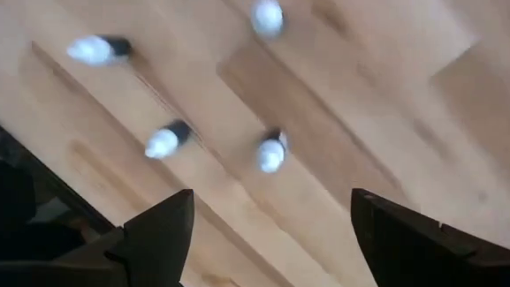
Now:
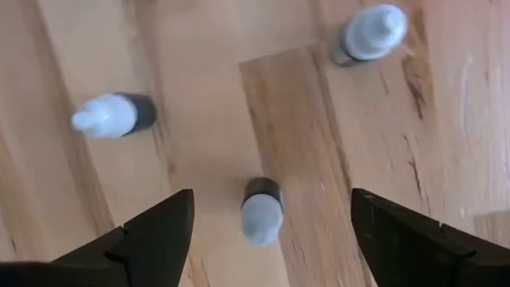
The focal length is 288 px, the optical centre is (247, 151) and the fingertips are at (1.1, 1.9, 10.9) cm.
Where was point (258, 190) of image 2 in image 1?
[264, 138]
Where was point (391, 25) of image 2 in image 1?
[270, 3]
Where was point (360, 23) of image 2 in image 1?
[258, 10]
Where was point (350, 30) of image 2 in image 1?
[258, 16]
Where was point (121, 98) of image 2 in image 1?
[165, 131]
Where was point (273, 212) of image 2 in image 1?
[276, 150]
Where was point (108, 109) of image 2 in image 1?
[160, 142]
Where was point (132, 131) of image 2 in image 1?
[179, 146]
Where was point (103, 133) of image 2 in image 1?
[164, 155]
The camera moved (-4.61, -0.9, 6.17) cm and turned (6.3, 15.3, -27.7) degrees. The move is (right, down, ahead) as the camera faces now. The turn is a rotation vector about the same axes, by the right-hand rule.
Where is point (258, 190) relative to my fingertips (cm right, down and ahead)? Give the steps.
Same point in image 1: (264, 138)
Lens distortion: small
Without the rotation = (264, 138) rotated by (-6.3, -15.3, 27.7) degrees = (186, 160)
Parallax in x = 186 − 258 = -72 px
Pixels from centre = 186 − 247 = -61 px
Depth = (focal length × move right − pixels from centre × move ahead) / parallax = (288 × (-4.61) − (-61) × 6.17) / (-72) = (-1327.68 − (-376.37)) / (-72) = -951.31 / (-72) = 13.2 cm
Right of the camera = (x − centre x) × depth / focal length = (258 − 247) × 13.2 / 288 = 0.5 cm
Down from the camera = (y − centre y) × depth / focal length = (190 − 151) × 13.2 / 288 = 1.8 cm
Offset = (right, down, depth) − fingertips = (0.5, 1.8, 13.2) − (1.1, 1.9, 10.9) = (-0.6, -0.1, 2.3) cm
Would the fingertips close on that exact spot? no
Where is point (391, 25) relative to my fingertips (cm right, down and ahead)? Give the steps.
Same point in image 1: (270, 3)
Lens distortion: small
Without the rotation = (270, 3) rotated by (-6.3, -15.3, 27.7) degrees = (252, 50)
Parallax in x = 252 − 391 = -139 px
Pixels from centre = 252 − 247 = 5 px
Depth = (focal length × move right − pixels from centre × move ahead) / parallax = (288 × (-4.61) − 5 × 6.17) / (-139) = (-1327.68 − 30.85) / (-139) = -1358.53 / (-139) = 9.8 cm
Right of the camera = (x − centre x) × depth / focal length = (391 − 247) × 9.8 / 288 = 4.9 cm
Down from the camera = (y − centre y) × depth / focal length = (25 − 151) × 9.8 / 288 = -4.3 cm
Offset = (right, down, depth) − fingertips = (4.9, -4.3, 9.8) − (1.1, 1.9, 10.9) = (3.8, -6.2, -1.1) cm
Would the fingertips close on that exact spot? no
